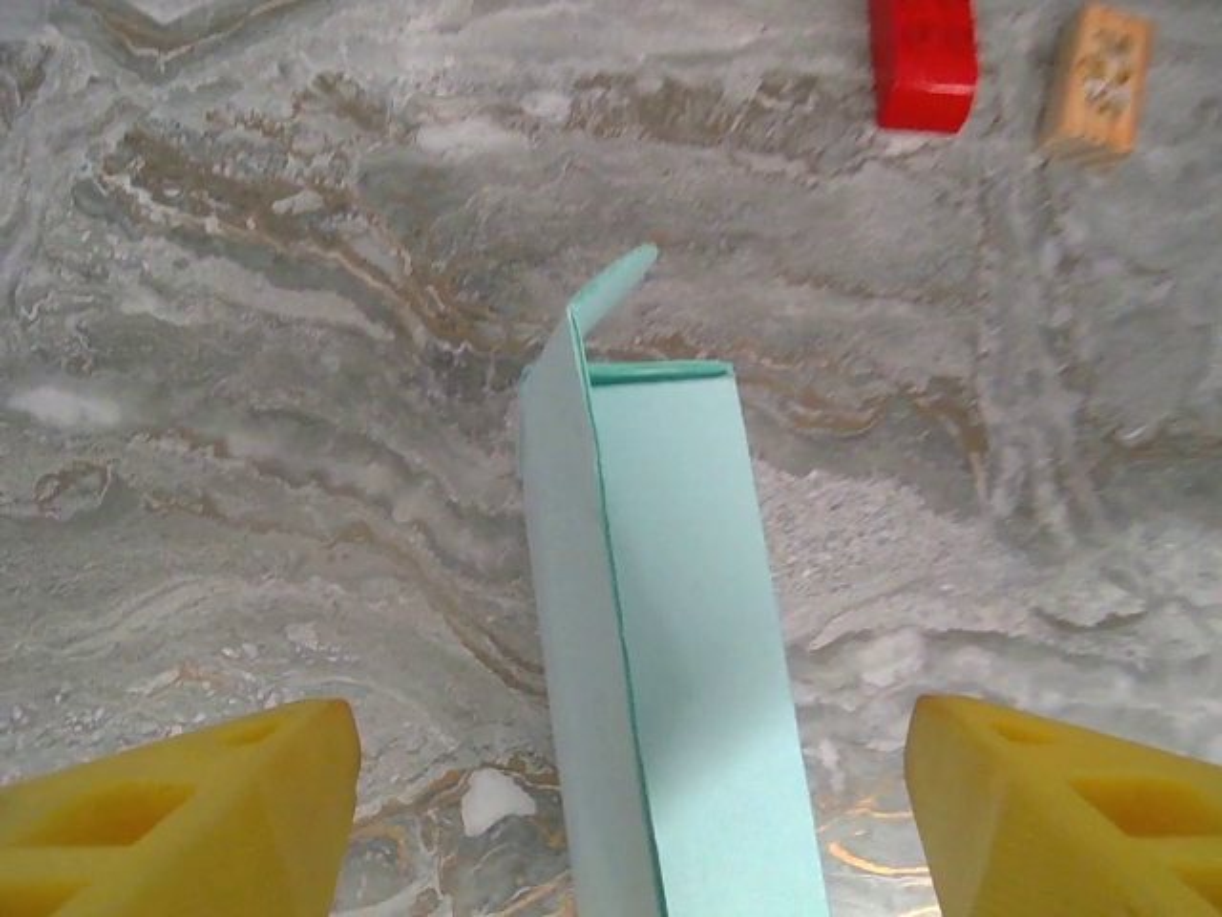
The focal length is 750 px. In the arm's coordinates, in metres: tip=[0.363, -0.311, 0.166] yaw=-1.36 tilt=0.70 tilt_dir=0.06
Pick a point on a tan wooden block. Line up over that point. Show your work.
Tan wooden block: at (1093, 115)
Spot straight below the gripper: (628, 739)
Offset right in the image ≈ 0.190 m
Offset up in the image ≈ 0.203 m
Image right, in the arm's axes = (cos(yaw), sin(yaw)) = (cos(-1.36), sin(-1.36)) = (0.209, -0.978)
Image up, in the arm's axes = (-sin(yaw), cos(yaw)) = (0.978, 0.209)
Move = offset right × image right + offset up × image up = 0.190 × (0.209, -0.978) + 0.203 × (0.978, 0.209) = (0.238, -0.143) m
Goal = tip + move = (0.363, -0.311) + (0.238, -0.143) = (0.601, -0.454) m
Distance to move = √(0.238² + (-0.143)²) = 0.278 m
Lined up before moving (within 0.02 m)? 0.278 ≥ 0.02, so no
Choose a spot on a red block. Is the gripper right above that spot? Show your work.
Red block: at (923, 39)
Spot straight below the gripper: (628, 739)
Offset right in the image ≈ 0.122 m
Offset up in the image ≈ 0.225 m
Image right, in the arm's axes = (cos(yaw), sin(yaw)) = (cos(-1.36), sin(-1.36)) = (0.209, -0.978)
Image up, in the arm's axes = (-sin(yaw), cos(yaw)) = (0.978, 0.209)
Move = offset right × image right + offset up × image up = 0.122 × (0.209, -0.978) + 0.225 × (0.978, 0.209) = (0.246, -0.072) m
Goal = tip + move = (0.363, -0.311) + (0.246, -0.072) = (0.609, -0.383) m
Distance to move = √(0.246² + (-0.072)²) = 0.256 m
Lined up (within 0.02 m)? 0.256 ≥ 0.02, so no
